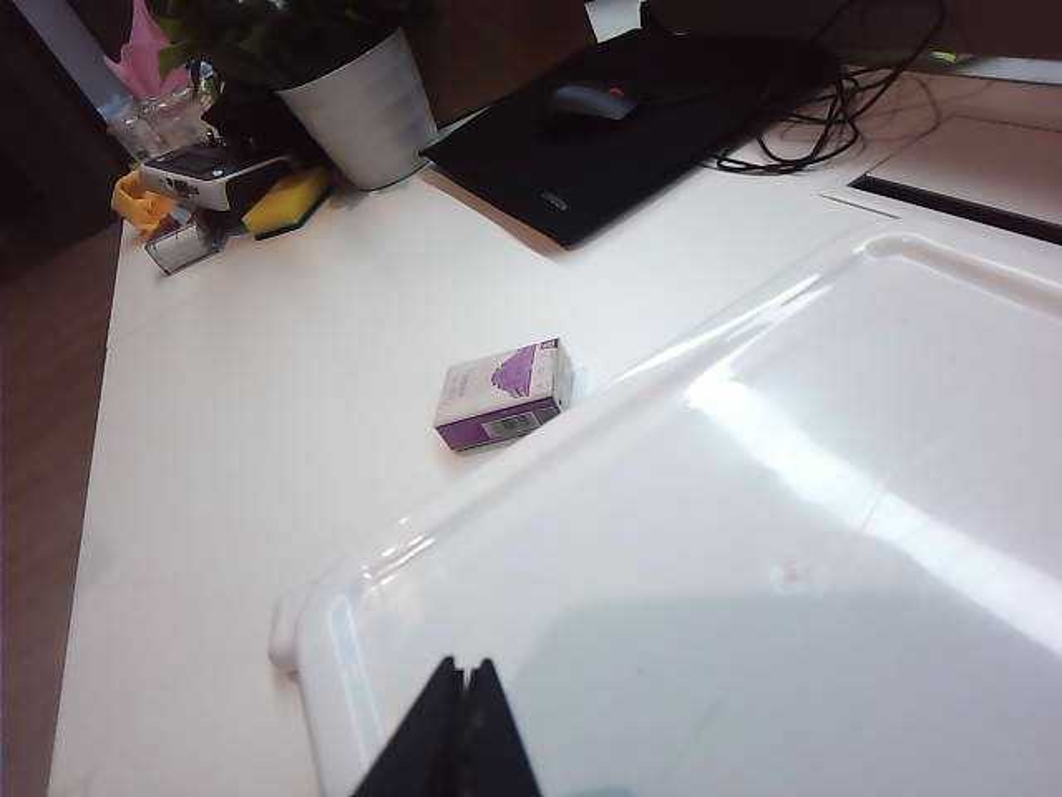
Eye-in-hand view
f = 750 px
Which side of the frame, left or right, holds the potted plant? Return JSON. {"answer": "left"}
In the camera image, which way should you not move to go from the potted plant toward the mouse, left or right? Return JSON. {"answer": "left"}
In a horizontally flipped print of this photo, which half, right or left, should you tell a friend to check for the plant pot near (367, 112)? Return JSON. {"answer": "right"}
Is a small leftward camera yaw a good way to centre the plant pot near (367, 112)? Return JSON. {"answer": "yes"}
